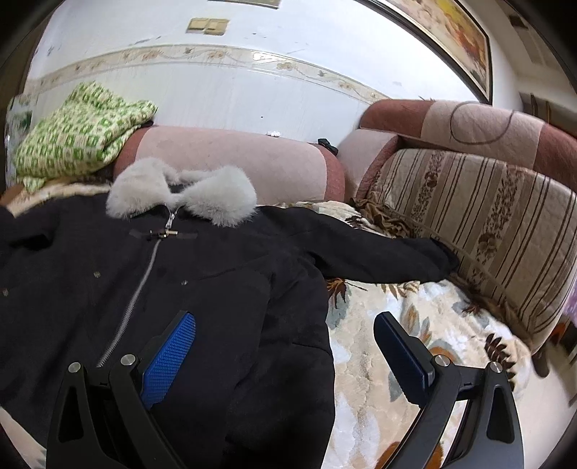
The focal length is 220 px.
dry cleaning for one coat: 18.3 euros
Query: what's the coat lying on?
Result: it's spread out on a sofa covered with a cream leaf-patterned throw.
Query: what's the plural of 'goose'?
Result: geese
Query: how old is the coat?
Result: can't tell from the photo
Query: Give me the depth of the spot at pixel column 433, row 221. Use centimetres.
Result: Depth: 50.3 centimetres.
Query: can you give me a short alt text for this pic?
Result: a gripper reaches towards a black zip-up coat with a fluffy collar, laid out on a covered sofa.
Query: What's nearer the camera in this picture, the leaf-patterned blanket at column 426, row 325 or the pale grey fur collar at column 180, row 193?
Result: the leaf-patterned blanket
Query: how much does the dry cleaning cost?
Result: 18.3 euros
